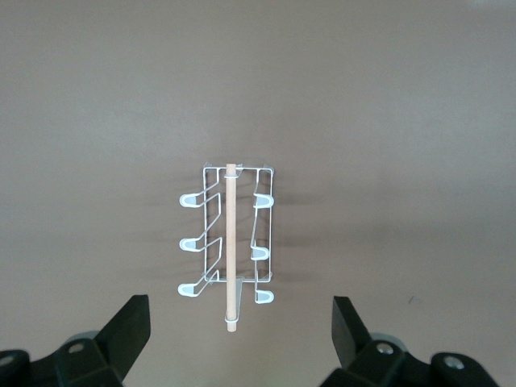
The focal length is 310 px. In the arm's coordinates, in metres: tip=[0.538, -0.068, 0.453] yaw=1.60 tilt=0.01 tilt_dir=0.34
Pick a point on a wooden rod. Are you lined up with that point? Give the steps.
Wooden rod: pixel (230, 167)
Spot straight below the gripper: (254, 205)
Error right in the image: about -0.029 m
Error up in the image: about 0.078 m
Image right, in the arm's axes = (cos(yaw), sin(yaw)) = (cos(1.60), sin(1.60)) = (-0.029, 1.000)
Image up, in the arm's axes = (-sin(yaw), cos(yaw)) = (-1.000, -0.029)
Move = error right * image right + error up * image up = -0.029 * (-0.029, 1.000) + 0.078 * (-1.000, -0.029) = (-0.077, -0.031) m
New position = tip + move = (0.538, -0.068) + (-0.077, -0.031) = (0.461, -0.099) m
Distance to move = sqrt((-0.077)^2 + (-0.031)^2) = 0.083 m
Lined up (within 0.02 m)? 0.083 >= 0.02, so no
